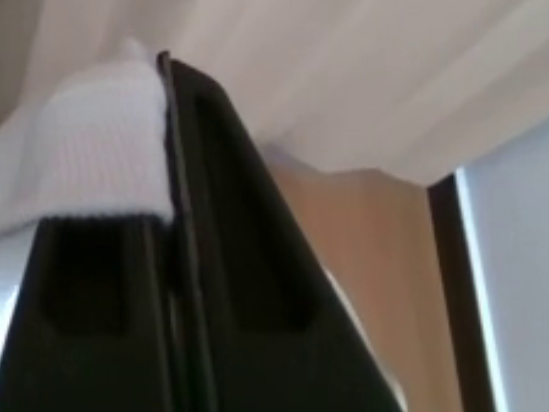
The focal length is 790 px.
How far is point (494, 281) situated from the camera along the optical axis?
143.1cm

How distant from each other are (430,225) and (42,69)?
0.835 meters

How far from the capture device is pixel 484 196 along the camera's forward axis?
1.451 m

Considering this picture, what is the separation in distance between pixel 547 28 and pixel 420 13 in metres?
0.169

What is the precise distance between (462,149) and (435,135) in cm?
6.3

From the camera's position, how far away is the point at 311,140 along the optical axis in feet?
4.543

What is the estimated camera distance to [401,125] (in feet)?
4.402

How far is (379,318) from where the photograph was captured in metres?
1.468

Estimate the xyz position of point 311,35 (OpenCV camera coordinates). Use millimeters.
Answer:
(45, -212, 1005)

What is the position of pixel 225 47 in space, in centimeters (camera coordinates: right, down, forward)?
(-6.1, -20.2, 101.5)

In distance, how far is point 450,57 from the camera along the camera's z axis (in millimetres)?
1105

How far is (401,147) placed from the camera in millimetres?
1445

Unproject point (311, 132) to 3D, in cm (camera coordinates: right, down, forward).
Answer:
(5.8, -12.2, 135.9)

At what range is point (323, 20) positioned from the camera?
0.970m

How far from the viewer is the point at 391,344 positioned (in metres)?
1.460
